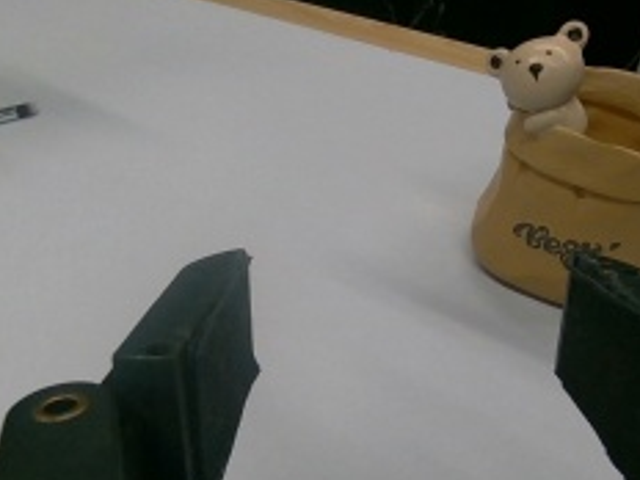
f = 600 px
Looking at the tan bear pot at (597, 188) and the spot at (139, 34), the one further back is the spot at (139, 34).
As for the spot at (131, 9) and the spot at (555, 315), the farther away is the spot at (131, 9).
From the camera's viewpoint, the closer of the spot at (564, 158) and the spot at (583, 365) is the spot at (583, 365).
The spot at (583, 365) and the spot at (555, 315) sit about 16.2cm from each other.
